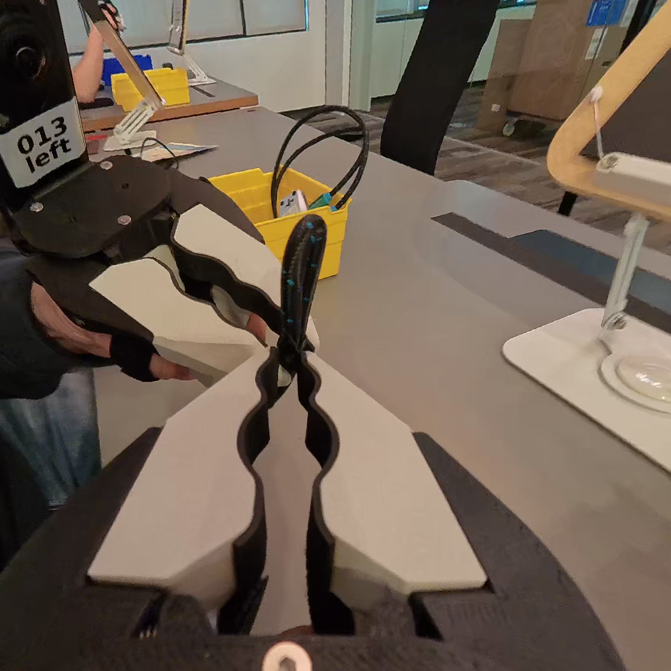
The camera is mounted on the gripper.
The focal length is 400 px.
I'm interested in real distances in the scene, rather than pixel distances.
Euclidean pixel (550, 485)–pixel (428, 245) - 435 millimetres.
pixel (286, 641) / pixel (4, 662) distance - 37 millimetres.
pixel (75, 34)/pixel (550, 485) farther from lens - Pixel (75, 34).
